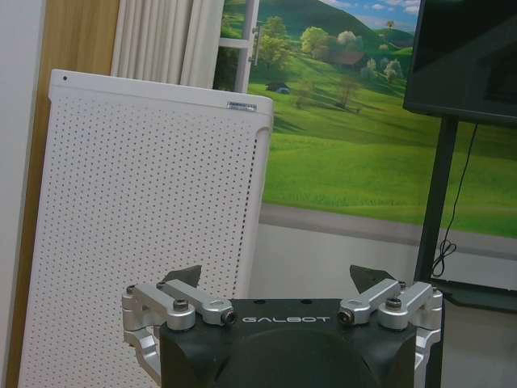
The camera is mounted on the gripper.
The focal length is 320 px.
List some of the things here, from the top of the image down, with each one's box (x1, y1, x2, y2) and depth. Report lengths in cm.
- white curtain: [111, 0, 224, 88], 114.3 cm
- black television: [404, 0, 517, 125], 96.3 cm
- white perforated panel: [20, 71, 271, 388], 79.2 cm
- black tv stand: [414, 116, 517, 314], 106.1 cm
- black power cable: [432, 124, 478, 277], 125.0 cm

